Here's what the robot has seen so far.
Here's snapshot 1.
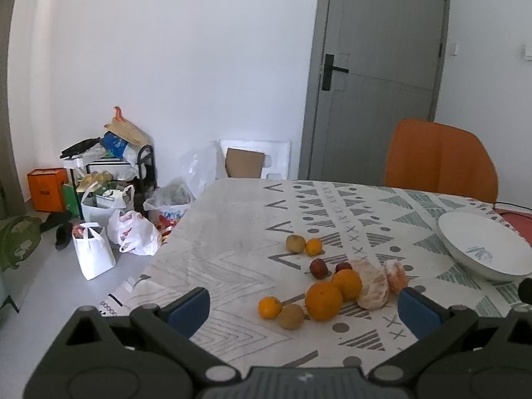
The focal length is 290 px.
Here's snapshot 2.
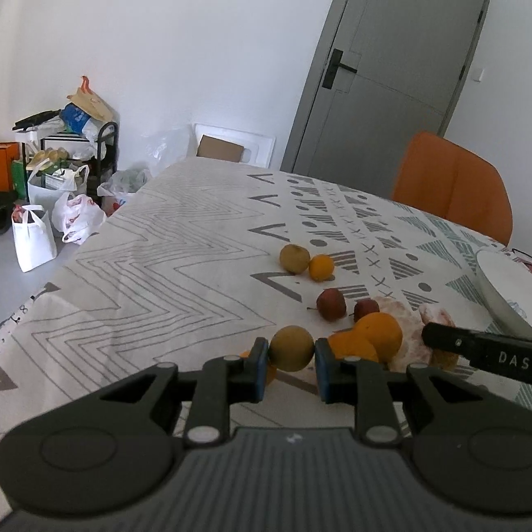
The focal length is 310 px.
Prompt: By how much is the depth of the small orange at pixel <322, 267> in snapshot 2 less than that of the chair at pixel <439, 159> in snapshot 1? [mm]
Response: 660 mm

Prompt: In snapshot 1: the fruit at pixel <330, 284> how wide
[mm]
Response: About 41 mm

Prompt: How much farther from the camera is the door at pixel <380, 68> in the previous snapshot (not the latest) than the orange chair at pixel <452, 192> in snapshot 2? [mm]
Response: 779 mm

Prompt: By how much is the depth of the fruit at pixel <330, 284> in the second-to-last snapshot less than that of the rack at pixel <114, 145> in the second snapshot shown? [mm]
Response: 1145 mm

